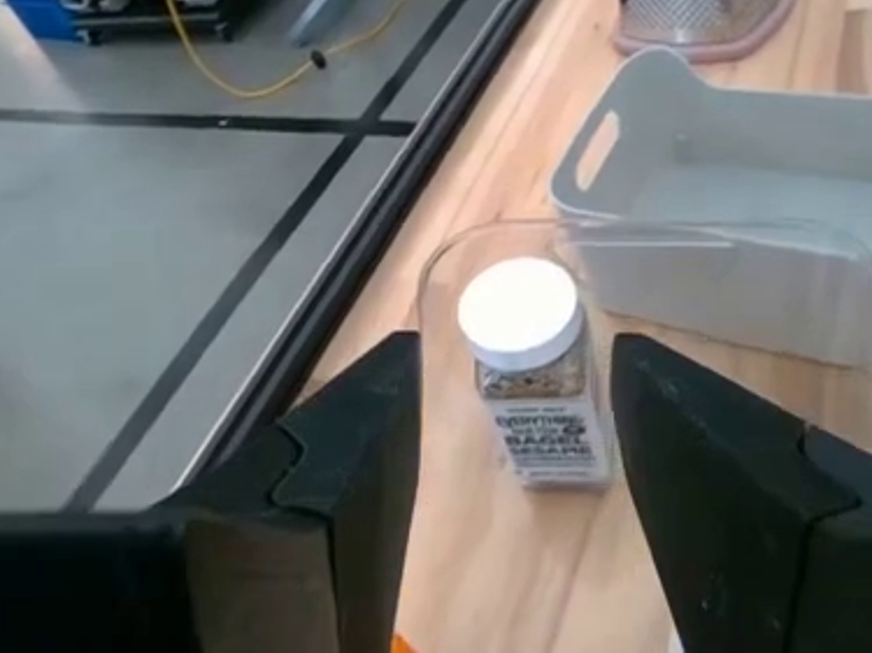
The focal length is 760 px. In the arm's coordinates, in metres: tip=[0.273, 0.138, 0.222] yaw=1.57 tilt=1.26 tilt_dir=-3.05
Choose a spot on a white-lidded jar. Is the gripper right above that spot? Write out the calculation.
White-lidded jar: pixel (522, 370)
Where the gripper would land: below the picture
Offset right in the picture: about -0.021 m
Offset up in the picture: about 0.114 m
Picture right, in the arm's axes = (cos(yaw), sin(yaw)) = (cos(1.57), sin(1.57)) = (0.001, 1.000)
Picture up, in the arm's axes = (-sin(yaw), cos(yaw)) = (-1.000, 0.001)
Move = offset right * picture right + offset up * picture up = -0.021 * (0.001, 1.000) + 0.114 * (-1.000, 0.001) = (-0.114, -0.021) m
New position = tip + move = (0.273, 0.138) + (-0.114, -0.021) = (0.159, 0.117) m
Distance to move = sqrt((-0.114)^2 + (-0.021)^2) = 0.116 m
Lined up (within 0.02 m)? 0.116 >= 0.02, so no
